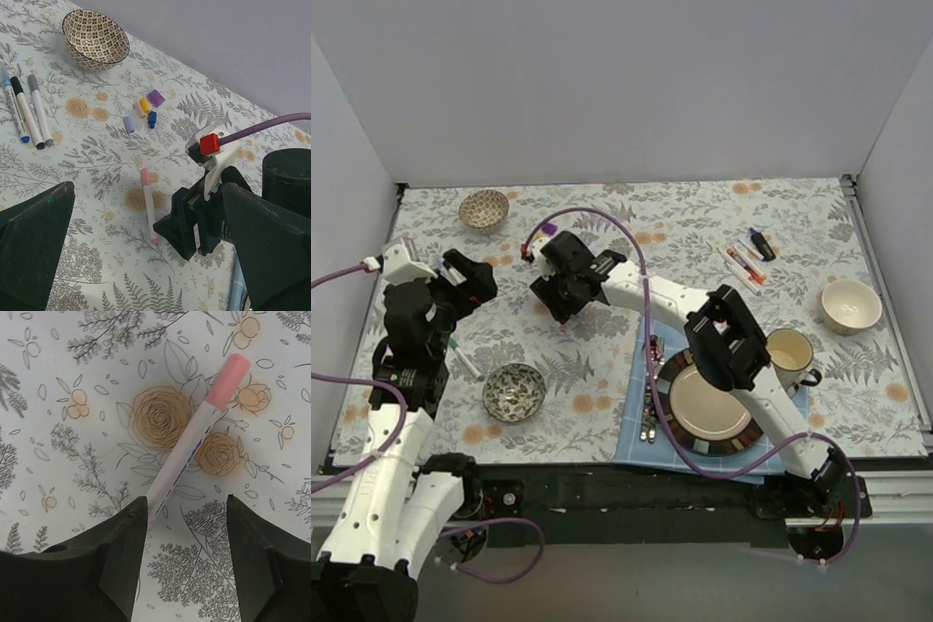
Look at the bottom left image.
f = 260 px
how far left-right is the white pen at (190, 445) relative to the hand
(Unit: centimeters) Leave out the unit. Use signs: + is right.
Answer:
0.2
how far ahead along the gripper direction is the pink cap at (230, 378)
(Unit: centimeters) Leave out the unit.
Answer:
4.7
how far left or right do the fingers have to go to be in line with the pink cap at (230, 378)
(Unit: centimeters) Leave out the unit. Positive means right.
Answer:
2.4
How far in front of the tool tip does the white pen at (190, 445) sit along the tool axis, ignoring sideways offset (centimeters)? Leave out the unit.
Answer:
2.7
